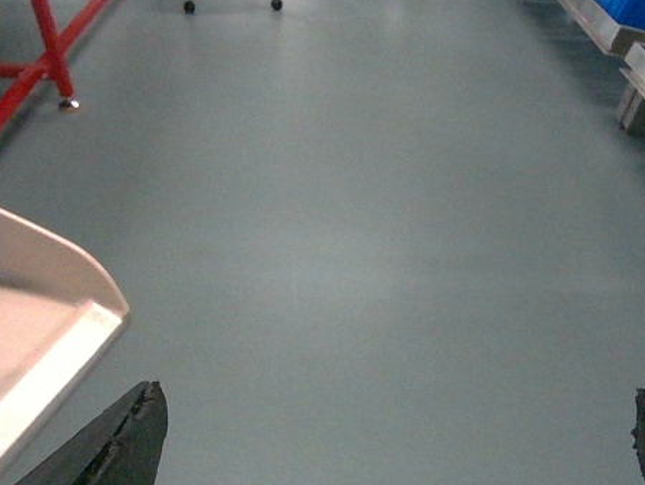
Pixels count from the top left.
closest between the point at (75, 458) and the point at (13, 281) = the point at (75, 458)
depth of the point at (75, 446) = 7.9 cm
the point at (17, 434) vs the point at (45, 261) farther = the point at (45, 261)
camera-to-point at (43, 293) distance = 27.9 cm
depth at the point at (6, 283) = 27.7 cm
Euclidean the point at (13, 281)–the point at (6, 283) = 0.3 cm
